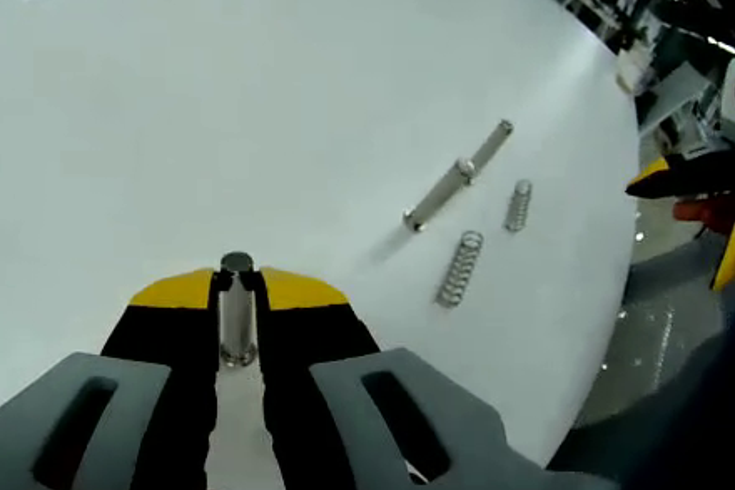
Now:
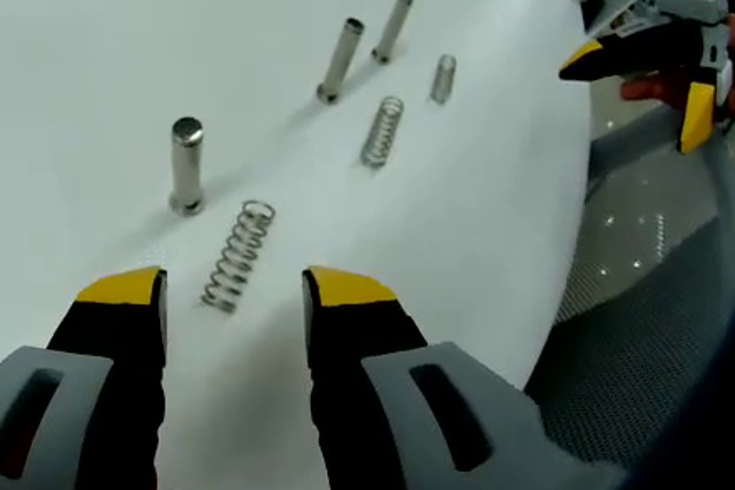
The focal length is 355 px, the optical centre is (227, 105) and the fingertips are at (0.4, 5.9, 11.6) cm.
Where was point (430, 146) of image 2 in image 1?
[497, 280]
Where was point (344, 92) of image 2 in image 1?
[429, 217]
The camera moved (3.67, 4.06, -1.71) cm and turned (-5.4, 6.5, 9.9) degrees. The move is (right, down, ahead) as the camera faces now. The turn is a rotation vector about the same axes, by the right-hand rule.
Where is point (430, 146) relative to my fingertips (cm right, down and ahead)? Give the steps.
Match in image 1: (497, 280)
Lens distortion: too large to triangulate
Estimated depth ≈ 20.7 cm
Right of the camera ≈ 13.4 cm
Down from the camera ≈ 2.7 cm
From the fingertips = (right, down, depth) - fingertips = (13.4, 2.7, 20.7) - (0.4, 5.9, 11.6) = (13.0, -3.2, 9.1) cm
Would closing now pinch that exact spot? no
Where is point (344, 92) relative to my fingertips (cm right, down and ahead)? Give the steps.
Match in image 1: (429, 217)
Lens distortion: too large to triangulate
Estimated depth ≈ 23.2 cm
Right of the camera ≈ 8.0 cm
Down from the camera ≈ -0.8 cm
From the fingertips = (right, down, depth) - fingertips = (8.0, -0.8, 23.2) - (0.4, 5.9, 11.6) = (7.6, -6.7, 11.6) cm
Would closing now pinch that exact spot? no
